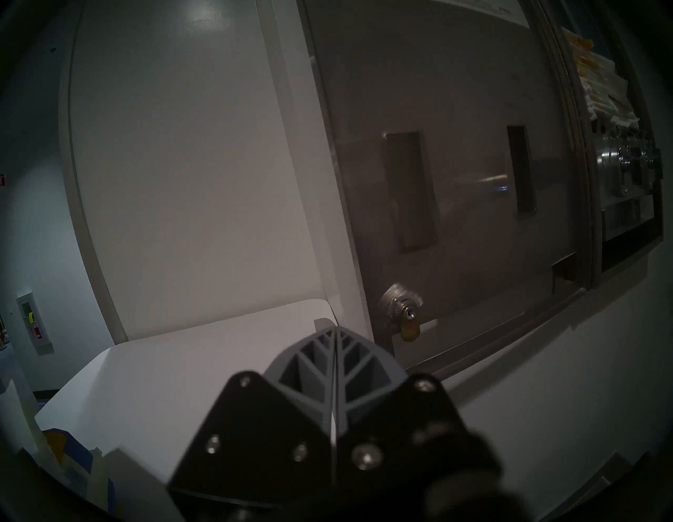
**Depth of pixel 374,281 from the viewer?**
0.188 metres

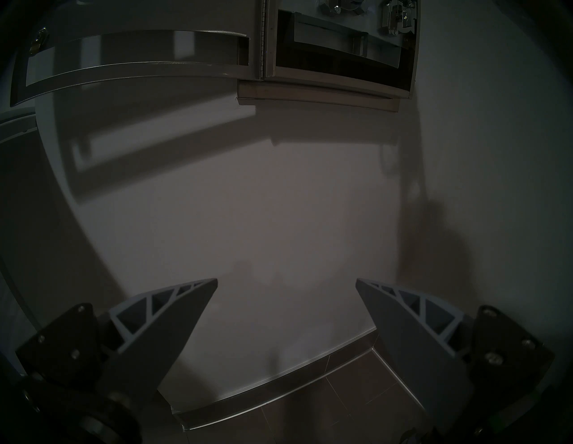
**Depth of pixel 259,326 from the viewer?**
0.553 metres

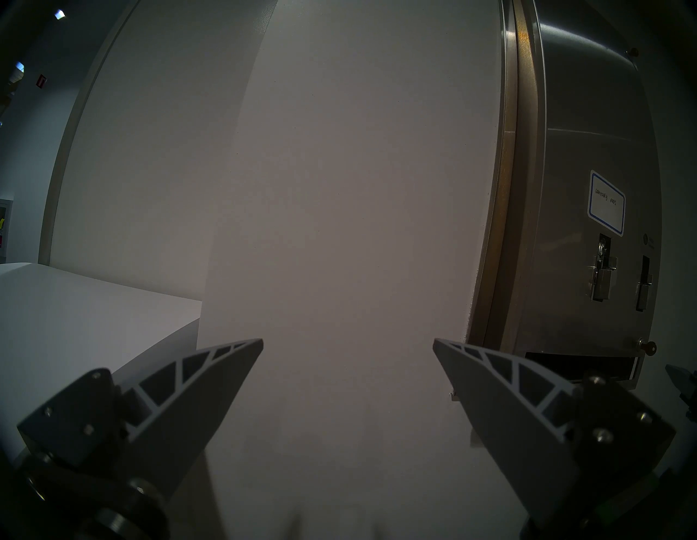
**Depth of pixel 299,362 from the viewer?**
0.260 metres

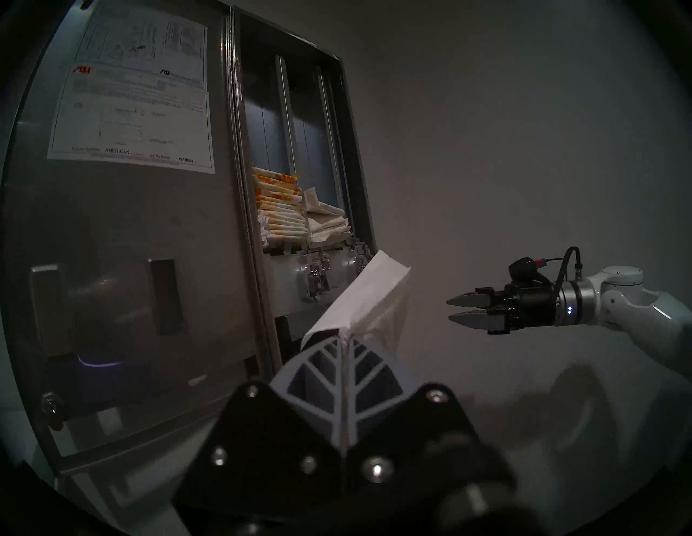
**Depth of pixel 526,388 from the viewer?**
0.633 metres

